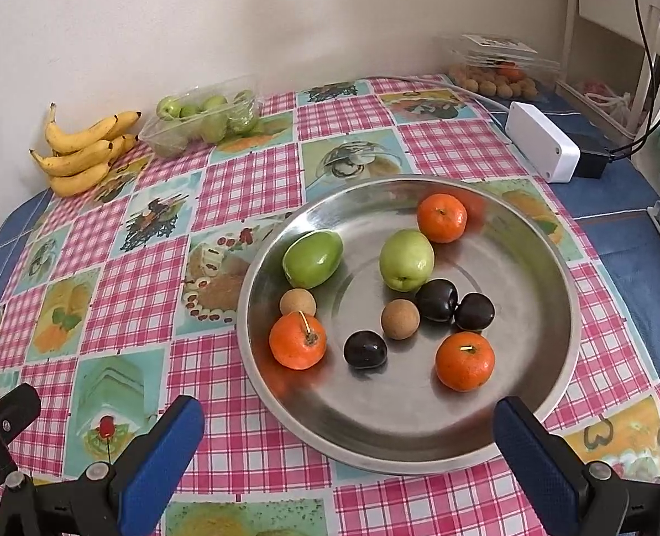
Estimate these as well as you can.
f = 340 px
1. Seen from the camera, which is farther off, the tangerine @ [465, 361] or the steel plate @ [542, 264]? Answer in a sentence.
Depth comparison of the tangerine @ [465, 361] and the steel plate @ [542, 264]: the farther is the steel plate.
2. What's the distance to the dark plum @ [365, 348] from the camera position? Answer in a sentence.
From the lens, the dark plum @ [365, 348] is about 0.203 meters away.
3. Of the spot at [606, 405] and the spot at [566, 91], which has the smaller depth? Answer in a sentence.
Between the spot at [606, 405] and the spot at [566, 91], the lens is nearest to the spot at [606, 405].
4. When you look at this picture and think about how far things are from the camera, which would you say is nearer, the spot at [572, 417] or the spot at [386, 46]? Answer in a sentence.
Comparing the spot at [572, 417] and the spot at [386, 46], the smaller distance from the camera belongs to the spot at [572, 417].
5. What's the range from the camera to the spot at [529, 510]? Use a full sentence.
The distance from the camera to the spot at [529, 510] comes out to 0.133 meters.
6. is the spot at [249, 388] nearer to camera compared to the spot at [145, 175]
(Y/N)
Y
